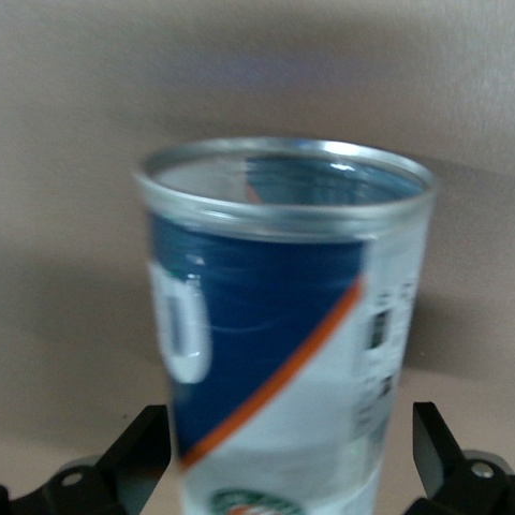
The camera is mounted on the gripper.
> Is the tennis can positioned less than 20 cm from the arm's fingertips? Write 1 for yes and 0 for no.
1
